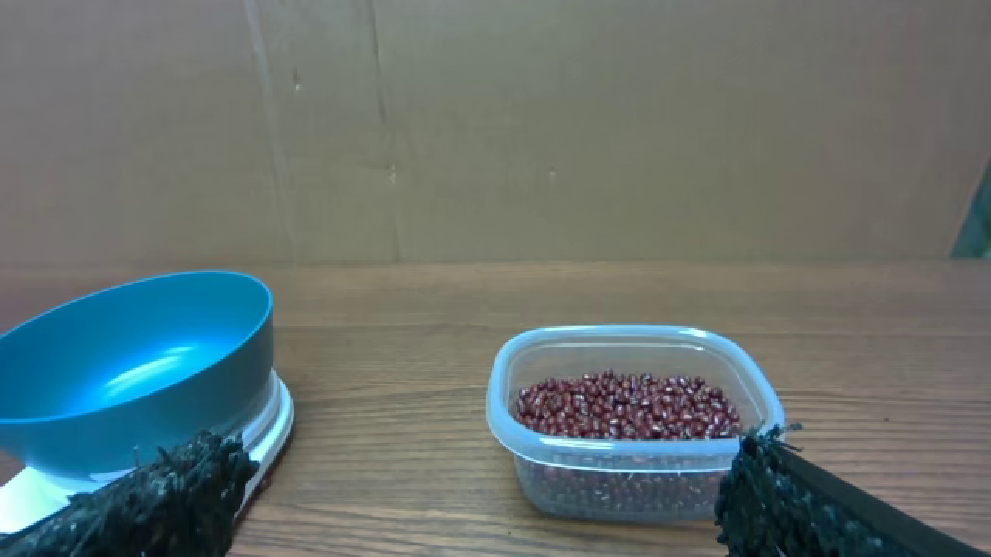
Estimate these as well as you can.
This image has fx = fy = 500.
The white scale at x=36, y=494: how do the jaws need to move on all three axes to get there, in meters? Answer in JSON. Use signs: + is right and down and forward.
=> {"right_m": -0.276, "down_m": 0.174, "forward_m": 0.146}
tcp to the bright blue bowl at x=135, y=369 along the approach axis, how far
(in meters) Answer in JSON.
=> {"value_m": 0.235}
The bright blue bowl sideways from the fingers: how far, in meters? Answer in JSON. Positive means right.
=> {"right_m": -0.266}
